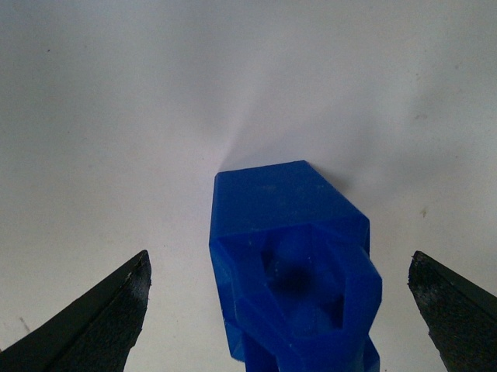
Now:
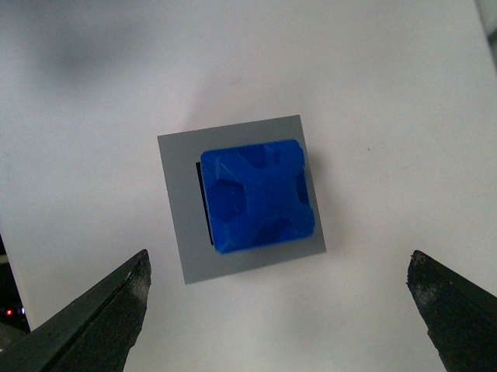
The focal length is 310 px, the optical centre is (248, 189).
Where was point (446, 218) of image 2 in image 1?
out of view
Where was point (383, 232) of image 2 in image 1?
out of view
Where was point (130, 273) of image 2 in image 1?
on the gripper
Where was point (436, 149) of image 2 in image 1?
out of view
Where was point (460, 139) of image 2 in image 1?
out of view
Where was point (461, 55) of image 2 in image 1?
out of view
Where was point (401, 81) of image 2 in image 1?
out of view
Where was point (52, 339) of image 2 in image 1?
on the gripper
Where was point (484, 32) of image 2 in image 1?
out of view
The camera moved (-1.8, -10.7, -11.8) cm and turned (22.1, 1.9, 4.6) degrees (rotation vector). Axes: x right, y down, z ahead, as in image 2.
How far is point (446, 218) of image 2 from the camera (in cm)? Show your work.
In image 1: out of view, so can't triangulate
Estimated depth ≈ 30.4 cm
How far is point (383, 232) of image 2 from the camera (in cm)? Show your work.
In image 1: out of view, so can't triangulate
Estimated depth ≈ 29.0 cm
